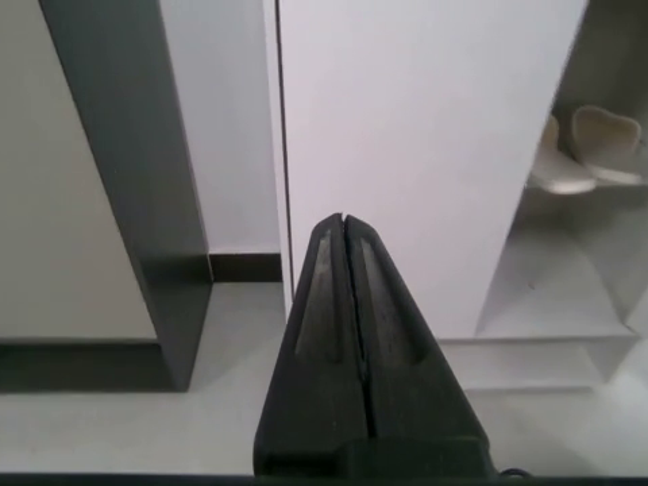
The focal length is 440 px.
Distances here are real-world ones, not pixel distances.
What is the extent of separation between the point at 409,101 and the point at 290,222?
0.162 meters

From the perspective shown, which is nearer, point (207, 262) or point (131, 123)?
point (131, 123)

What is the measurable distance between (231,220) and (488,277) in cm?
43.5

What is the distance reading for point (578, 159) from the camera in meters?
0.540

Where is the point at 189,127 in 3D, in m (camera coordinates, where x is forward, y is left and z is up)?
(0.652, 0.199, 0.170)

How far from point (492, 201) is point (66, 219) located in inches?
16.81

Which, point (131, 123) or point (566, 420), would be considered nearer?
point (131, 123)

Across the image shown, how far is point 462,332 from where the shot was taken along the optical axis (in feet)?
1.891

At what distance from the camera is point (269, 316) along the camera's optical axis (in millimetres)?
783

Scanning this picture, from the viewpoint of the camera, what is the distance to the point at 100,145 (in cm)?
40.5

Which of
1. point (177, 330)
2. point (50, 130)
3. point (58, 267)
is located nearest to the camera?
point (50, 130)

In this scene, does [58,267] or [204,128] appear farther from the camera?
[204,128]

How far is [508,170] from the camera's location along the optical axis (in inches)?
16.68

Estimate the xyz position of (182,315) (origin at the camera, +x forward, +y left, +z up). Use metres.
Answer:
(0.649, 0.209, -0.107)

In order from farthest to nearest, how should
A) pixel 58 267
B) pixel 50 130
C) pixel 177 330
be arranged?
pixel 177 330, pixel 58 267, pixel 50 130

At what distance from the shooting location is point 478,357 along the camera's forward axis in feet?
2.296

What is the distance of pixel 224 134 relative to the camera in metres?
0.663

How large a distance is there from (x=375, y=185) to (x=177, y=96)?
0.348 metres

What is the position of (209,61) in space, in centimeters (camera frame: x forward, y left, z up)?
(59.5, 15.4, 24.4)

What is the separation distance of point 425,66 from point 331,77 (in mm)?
75

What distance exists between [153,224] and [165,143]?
0.378ft

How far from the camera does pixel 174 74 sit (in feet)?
1.979

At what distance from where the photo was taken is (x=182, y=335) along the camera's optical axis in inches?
25.55
